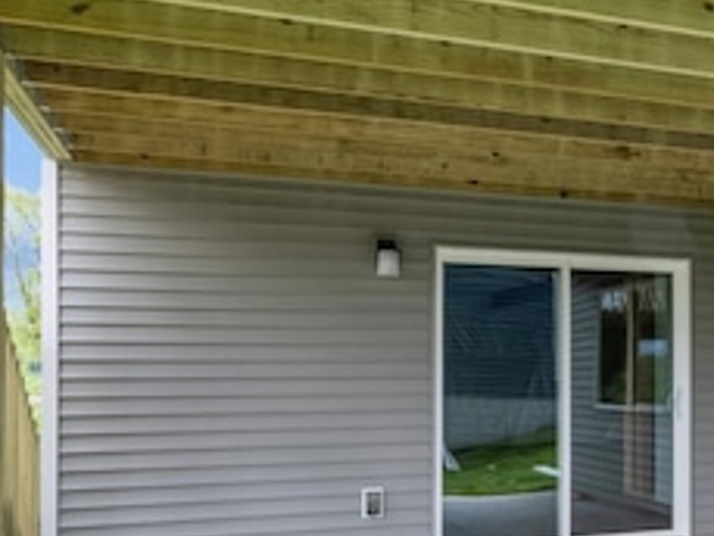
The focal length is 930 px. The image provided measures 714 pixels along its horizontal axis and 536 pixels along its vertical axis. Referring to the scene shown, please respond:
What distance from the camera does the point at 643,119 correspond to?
4.25 m

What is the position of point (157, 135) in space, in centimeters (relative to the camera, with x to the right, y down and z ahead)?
(-93, -63, 519)

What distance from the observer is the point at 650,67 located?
3.44 metres

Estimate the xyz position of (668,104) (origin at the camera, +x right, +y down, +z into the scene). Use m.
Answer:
(1.40, -0.74, 4.11)

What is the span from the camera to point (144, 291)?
569 centimetres

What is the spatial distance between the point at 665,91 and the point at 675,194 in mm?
2153

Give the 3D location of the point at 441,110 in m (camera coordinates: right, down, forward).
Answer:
(0.41, -0.71, 4.41)

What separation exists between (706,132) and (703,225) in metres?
2.03

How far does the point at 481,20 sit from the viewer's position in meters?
3.35

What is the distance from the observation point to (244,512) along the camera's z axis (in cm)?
560

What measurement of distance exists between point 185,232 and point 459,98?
2.23 m

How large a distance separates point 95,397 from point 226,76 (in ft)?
7.82

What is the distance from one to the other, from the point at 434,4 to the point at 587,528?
12.7 ft

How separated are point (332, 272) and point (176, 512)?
5.41 feet

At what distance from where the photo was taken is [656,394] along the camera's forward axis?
6.10 meters

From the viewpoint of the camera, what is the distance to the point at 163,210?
18.9 ft

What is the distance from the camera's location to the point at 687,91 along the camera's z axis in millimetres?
3880

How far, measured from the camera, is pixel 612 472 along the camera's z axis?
236 inches
